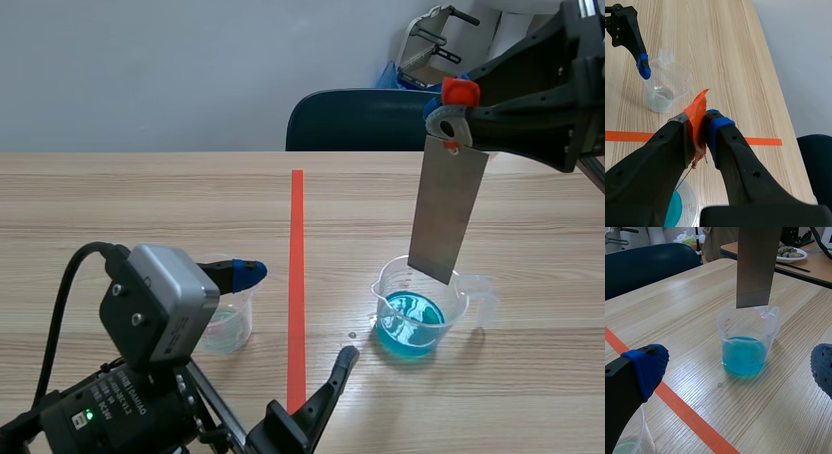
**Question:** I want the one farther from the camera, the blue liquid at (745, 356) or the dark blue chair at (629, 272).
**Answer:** dark blue chair

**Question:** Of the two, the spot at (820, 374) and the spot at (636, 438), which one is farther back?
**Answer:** spot at (636, 438)

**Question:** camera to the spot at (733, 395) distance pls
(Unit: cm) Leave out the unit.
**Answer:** 28.0

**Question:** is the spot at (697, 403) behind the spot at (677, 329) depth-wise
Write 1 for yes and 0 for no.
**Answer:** 0

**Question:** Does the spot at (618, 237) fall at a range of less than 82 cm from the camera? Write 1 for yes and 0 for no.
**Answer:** 0

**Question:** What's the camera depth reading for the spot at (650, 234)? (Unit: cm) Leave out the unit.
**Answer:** 221.6

